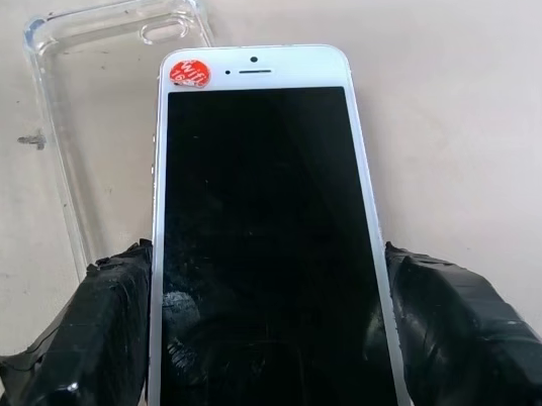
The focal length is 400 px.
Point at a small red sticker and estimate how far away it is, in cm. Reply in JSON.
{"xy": [190, 72], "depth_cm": 11.9}
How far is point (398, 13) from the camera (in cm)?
14.4
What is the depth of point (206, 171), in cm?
10.6
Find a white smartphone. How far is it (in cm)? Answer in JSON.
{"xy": [276, 368], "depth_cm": 8.5}
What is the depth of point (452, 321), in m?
0.067
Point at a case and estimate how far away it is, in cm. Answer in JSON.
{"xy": [96, 57], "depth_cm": 13.5}
